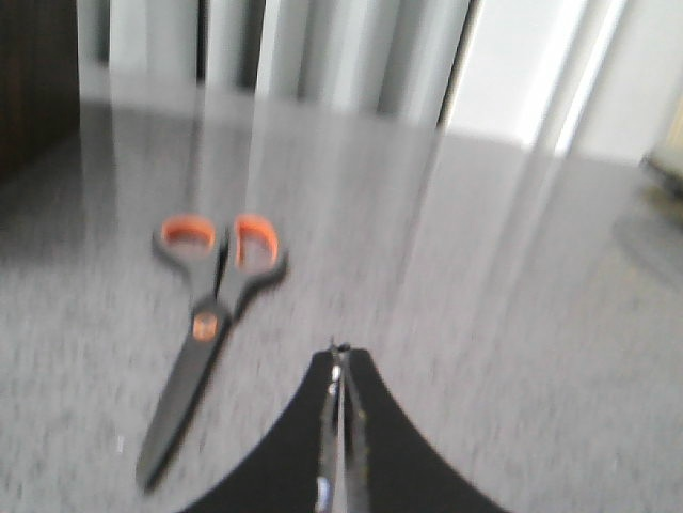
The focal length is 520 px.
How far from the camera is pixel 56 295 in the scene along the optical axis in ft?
0.855

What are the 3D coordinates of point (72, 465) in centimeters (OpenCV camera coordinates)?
(-9.4, 7.5, 18.1)

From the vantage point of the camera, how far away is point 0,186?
34.0cm

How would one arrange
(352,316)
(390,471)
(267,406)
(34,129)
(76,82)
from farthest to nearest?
1. (76,82)
2. (34,129)
3. (352,316)
4. (267,406)
5. (390,471)

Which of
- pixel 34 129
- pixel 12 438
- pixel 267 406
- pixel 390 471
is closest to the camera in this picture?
pixel 390 471

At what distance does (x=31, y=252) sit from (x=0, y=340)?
75mm

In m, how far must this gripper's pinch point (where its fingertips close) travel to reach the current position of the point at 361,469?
0.037

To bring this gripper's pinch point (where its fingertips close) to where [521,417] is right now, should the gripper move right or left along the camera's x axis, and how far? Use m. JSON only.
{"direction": "right", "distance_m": 0.081}

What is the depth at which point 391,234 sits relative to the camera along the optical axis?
0.394 m

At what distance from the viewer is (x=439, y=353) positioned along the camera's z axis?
276 millimetres

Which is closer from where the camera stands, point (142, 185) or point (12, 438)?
point (12, 438)

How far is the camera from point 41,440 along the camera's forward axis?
0.187 m

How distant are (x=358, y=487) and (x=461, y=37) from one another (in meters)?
0.680

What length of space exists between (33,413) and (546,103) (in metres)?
0.653

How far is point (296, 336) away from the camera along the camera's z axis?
267mm

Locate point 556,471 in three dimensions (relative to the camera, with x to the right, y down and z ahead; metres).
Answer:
(0.088, 0.094, 0.219)

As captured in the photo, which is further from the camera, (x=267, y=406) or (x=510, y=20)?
(x=510, y=20)

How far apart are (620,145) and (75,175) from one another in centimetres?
65.3

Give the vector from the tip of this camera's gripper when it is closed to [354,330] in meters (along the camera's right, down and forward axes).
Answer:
(0.004, 0.014, 0.163)

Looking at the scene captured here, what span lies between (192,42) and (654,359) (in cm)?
59.9

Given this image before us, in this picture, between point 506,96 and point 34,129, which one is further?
point 506,96

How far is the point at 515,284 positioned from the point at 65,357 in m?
0.273

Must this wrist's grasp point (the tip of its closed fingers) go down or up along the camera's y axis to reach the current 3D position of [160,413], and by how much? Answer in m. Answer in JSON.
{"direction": "down", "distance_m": 0.033}

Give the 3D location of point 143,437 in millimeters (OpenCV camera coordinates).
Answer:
(-76, 72, 197)

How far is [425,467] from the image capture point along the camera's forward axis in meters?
0.071

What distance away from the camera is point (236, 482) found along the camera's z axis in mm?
68

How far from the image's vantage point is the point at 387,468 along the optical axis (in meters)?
0.071
